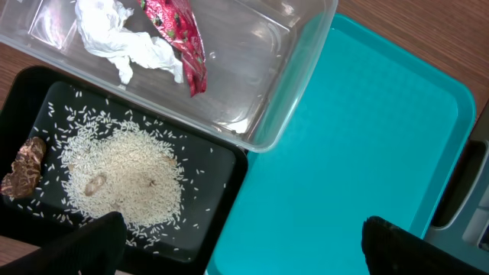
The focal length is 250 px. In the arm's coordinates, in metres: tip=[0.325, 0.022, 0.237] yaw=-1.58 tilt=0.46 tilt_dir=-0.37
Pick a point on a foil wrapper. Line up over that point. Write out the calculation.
Foil wrapper: at (179, 38)
Spot straight below the gripper: (214, 157)
Offset right in the picture ≈ -0.042 m
Offset up in the picture ≈ 0.143 m
Picture right, in the arm's axes = (cos(yaw), sin(yaw)) = (cos(-1.58), sin(-1.58)) = (-0.009, -1.000)
Picture up, in the arm's axes = (-sin(yaw), cos(yaw)) = (1.000, -0.009)
Move = offset right × picture right + offset up × picture up = -0.042 × (-0.009, -1.000) + 0.143 × (1.000, -0.009) = (0.143, 0.041) m
Goal = tip + move = (0.325, 0.022) + (0.143, 0.041) = (0.468, 0.063) m
Length of the move = √(0.143² + 0.041²) = 0.149 m
Lined up before moving (within 0.02 m)? 0.149 ≥ 0.02, so no
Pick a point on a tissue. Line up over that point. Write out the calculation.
Tissue: at (123, 38)
Spot straight below the gripper: (214, 157)
Offset right in the picture ≈ -0.102 m
Offset up in the picture ≈ 0.137 m
Picture right, in the arm's axes = (cos(yaw), sin(yaw)) = (cos(-1.58), sin(-1.58)) = (-0.009, -1.000)
Picture up, in the arm's axes = (-sin(yaw), cos(yaw)) = (1.000, -0.009)
Move = offset right × picture right + offset up × picture up = -0.102 × (-0.009, -1.000) + 0.137 × (1.000, -0.009) = (0.138, 0.101) m
Goal = tip + move = (0.325, 0.022) + (0.138, 0.101) = (0.463, 0.123) m
Length of the move = √(0.138² + 0.101²) = 0.171 m
Lined up before moving (within 0.02 m)? 0.171 ≥ 0.02, so no
